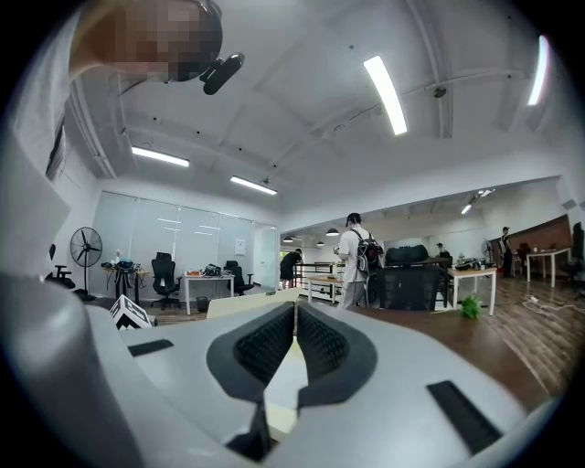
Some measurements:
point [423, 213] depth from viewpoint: 4.13 metres
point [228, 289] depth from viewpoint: 3.12 metres
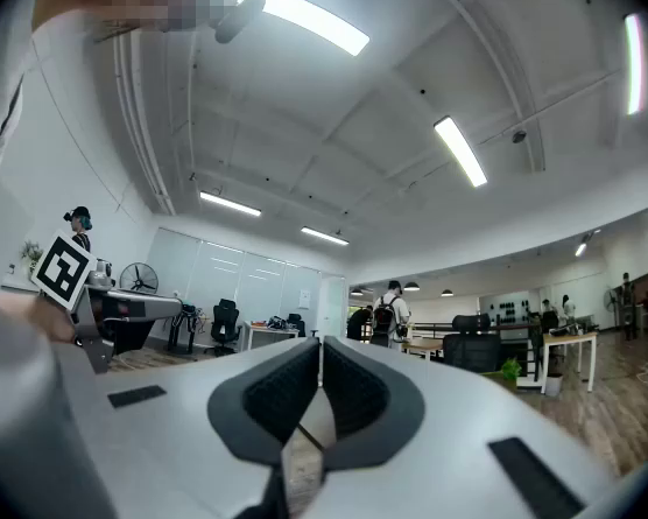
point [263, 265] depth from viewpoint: 4.37 metres
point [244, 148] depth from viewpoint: 2.81 metres
